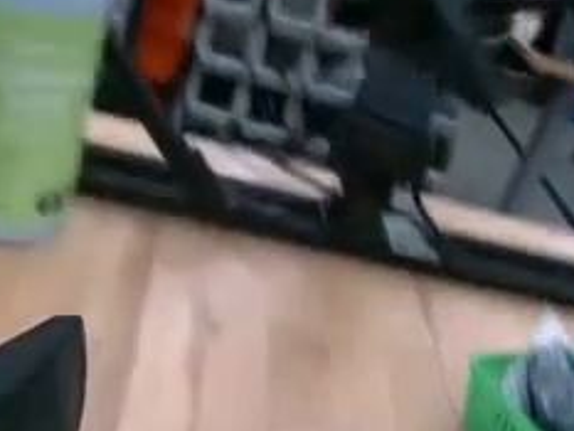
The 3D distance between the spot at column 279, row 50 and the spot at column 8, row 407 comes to 89.1 inches.
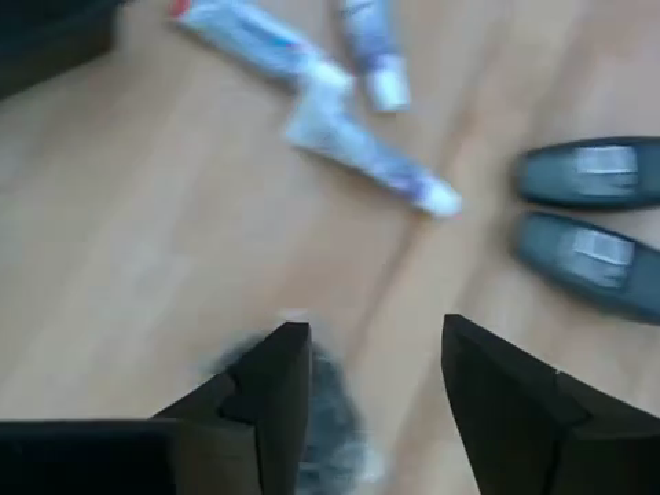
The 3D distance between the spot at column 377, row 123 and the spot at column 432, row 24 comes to 2.9 inches.
